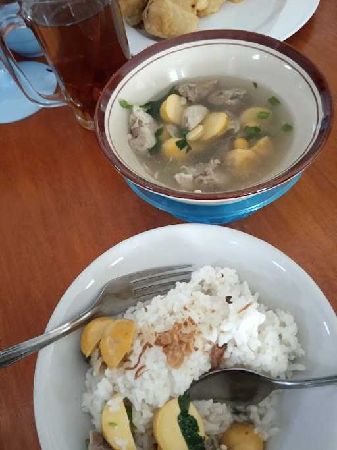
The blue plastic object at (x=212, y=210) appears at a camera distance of 0.46 m.
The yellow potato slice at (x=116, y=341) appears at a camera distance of 0.41 m.
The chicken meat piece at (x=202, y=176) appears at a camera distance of 0.48 m.
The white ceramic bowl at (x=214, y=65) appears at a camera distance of 0.54 m.
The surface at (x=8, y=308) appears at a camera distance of 0.47 m.
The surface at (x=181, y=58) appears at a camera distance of 0.53 m.
